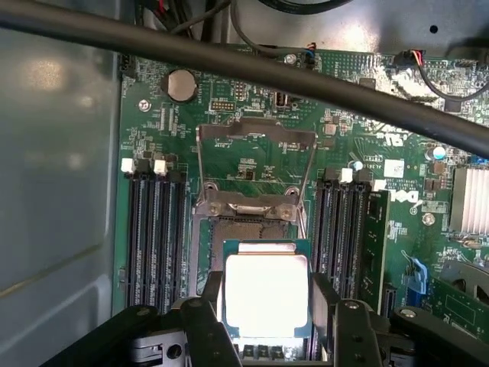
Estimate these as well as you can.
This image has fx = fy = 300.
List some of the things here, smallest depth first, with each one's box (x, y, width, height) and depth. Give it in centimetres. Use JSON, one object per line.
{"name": "black cable", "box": [230, 0, 79, 57], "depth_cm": 16.3}
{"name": "black cable", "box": [170, 0, 61, 34], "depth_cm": 17.0}
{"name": "black cable", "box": [417, 64, 72, 38], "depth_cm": 18.4}
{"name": "silver heat sink", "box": [449, 168, 40, 67], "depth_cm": 19.1}
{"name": "metal CPU socket bracket", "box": [196, 117, 121, 105], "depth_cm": 19.7}
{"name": "black RAM slot", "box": [323, 181, 16, 103], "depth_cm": 19.7}
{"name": "black RAM slot", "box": [333, 184, 21, 113], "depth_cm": 19.8}
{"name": "black RAM slot", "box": [312, 180, 13, 92], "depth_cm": 19.9}
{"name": "black RAM slot", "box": [171, 182, 15, 122], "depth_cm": 19.9}
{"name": "black RAM slot", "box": [155, 181, 15, 129], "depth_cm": 20.0}
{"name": "black RAM slot", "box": [345, 183, 26, 115], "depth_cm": 20.0}
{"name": "green motherboard", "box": [113, 50, 376, 267], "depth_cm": 20.1}
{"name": "black RAM slot", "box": [142, 180, 16, 125], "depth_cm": 20.1}
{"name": "black cable", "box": [200, 0, 19, 42], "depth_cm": 21.0}

